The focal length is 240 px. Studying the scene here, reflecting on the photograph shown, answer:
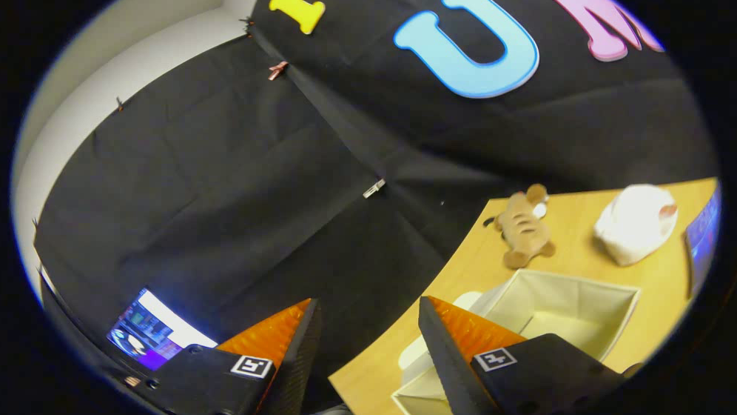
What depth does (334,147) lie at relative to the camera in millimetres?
924

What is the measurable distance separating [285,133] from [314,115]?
15.2cm

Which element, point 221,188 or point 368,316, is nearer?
point 221,188

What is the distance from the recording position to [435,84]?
0.562 meters

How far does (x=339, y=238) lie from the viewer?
873 millimetres

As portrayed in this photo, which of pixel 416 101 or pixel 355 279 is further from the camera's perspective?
pixel 355 279

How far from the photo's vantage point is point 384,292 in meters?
0.909

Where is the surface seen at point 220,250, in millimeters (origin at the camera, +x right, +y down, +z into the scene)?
(-502, 168, 702)

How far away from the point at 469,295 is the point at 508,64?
0.610 metres

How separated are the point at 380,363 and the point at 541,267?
0.419 metres

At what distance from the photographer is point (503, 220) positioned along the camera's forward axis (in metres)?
0.562

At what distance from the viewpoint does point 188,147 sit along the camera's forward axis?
694mm

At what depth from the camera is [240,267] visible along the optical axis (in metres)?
0.720

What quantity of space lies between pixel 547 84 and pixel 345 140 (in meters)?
0.755

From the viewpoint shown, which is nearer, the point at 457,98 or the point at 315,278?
the point at 457,98

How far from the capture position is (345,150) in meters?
0.940

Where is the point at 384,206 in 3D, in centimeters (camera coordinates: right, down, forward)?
(6.3, -0.5, 95.9)
